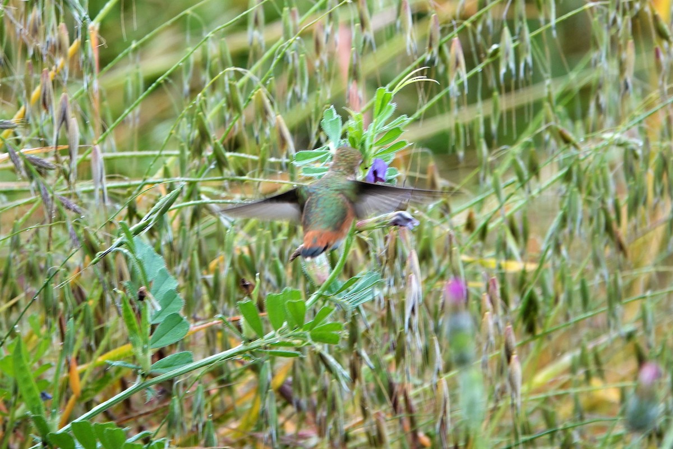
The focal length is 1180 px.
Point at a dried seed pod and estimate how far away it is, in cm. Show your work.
Location: (73, 148)
Opposite edges: (73, 117), (73, 183)
Size in pixels = 183 - 117 = 66 px
True size: about 2.9 cm
Distance from the camera = focal length * true size / size in pixels = 1180 * 2.9 / 66 = 51.8 cm
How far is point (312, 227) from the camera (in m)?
0.493
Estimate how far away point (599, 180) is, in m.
0.630
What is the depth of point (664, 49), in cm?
63.4
